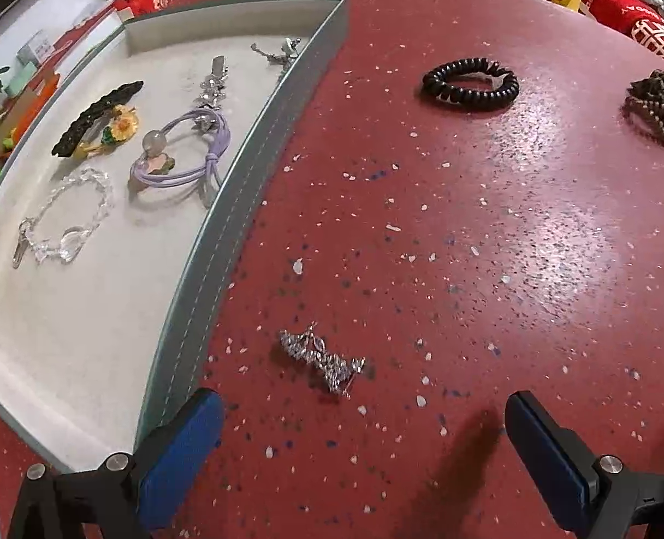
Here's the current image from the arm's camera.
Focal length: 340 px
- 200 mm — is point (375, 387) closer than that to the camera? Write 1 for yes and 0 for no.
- 1
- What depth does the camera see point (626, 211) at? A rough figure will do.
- 134 mm
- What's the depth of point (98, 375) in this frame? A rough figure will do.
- 121 mm
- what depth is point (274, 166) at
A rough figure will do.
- 151 mm
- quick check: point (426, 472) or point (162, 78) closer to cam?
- point (426, 472)
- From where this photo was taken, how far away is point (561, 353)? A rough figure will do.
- 111 mm
